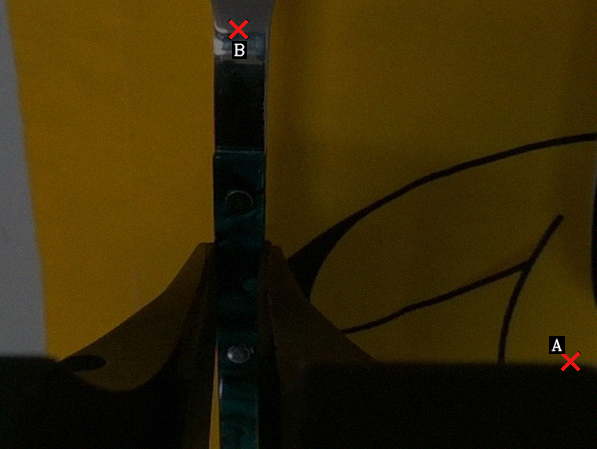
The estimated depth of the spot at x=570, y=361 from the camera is 15.1 cm.
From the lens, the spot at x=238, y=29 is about 11.8 cm away.
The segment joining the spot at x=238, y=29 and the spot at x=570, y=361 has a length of 11.6 cm.
